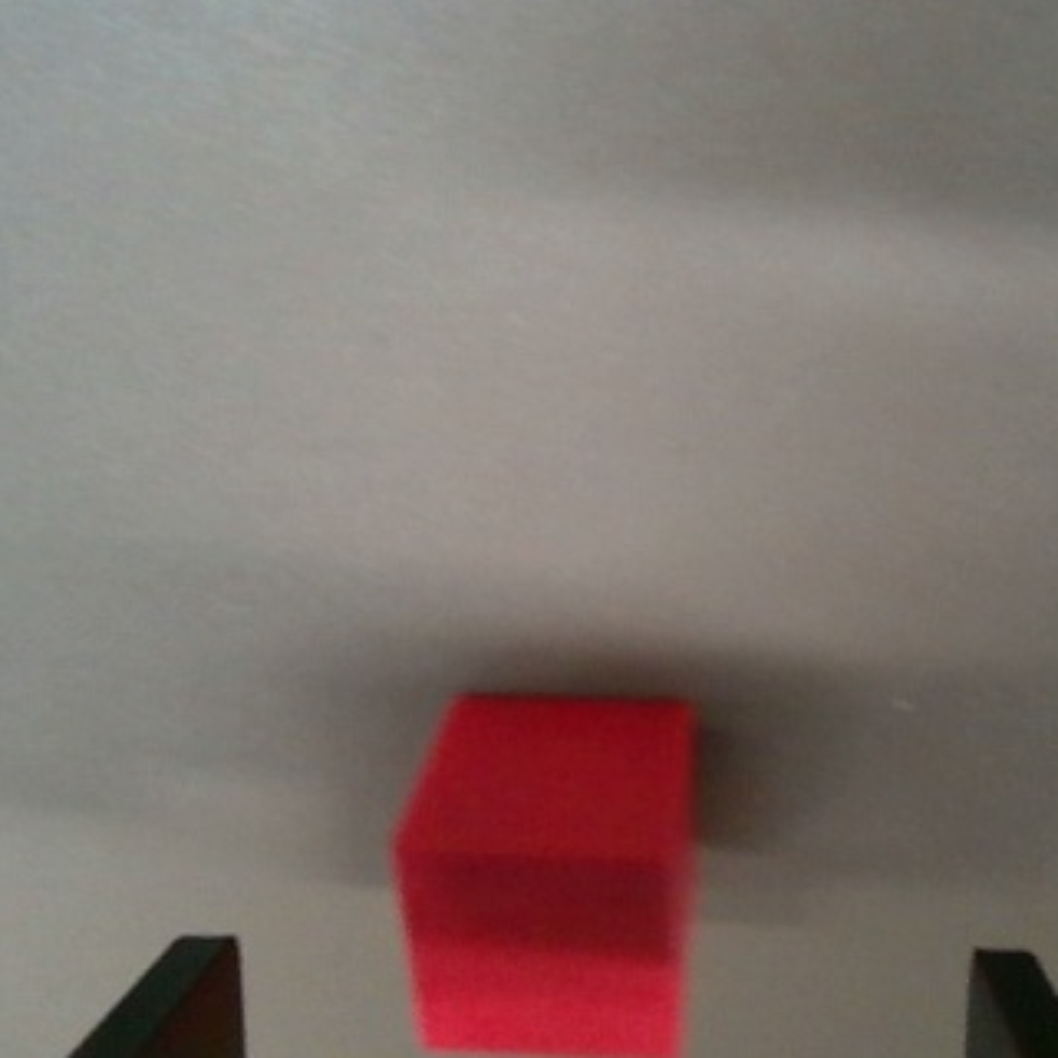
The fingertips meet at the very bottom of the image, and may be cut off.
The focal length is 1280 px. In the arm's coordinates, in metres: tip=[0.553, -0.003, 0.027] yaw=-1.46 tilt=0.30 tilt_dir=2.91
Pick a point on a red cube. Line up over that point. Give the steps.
Red cube: pixel (538, 848)
Where the gripper would land: (605, 1031)
Offset right in the picture ≈ -0.007 m
Offset up in the picture ≈ 0.029 m
Picture right, in the arm's axes = (cos(yaw), sin(yaw)) = (cos(-1.46), sin(-1.46)) = (0.111, -0.994)
Picture up, in the arm's axes = (-sin(yaw), cos(yaw)) = (0.994, 0.111)
Move = offset right * picture right + offset up * picture up = -0.007 * (0.111, -0.994) + 0.029 * (0.994, 0.111) = (0.028, 0.010) m
Goal = tip + move = (0.553, -0.003) + (0.028, 0.010) = (0.581, 0.007) m
Distance to move = sqrt(0.028^2 + 0.010^2) = 0.030 m
Already lined up (within 0.02 m)? 0.030 >= 0.02, so no
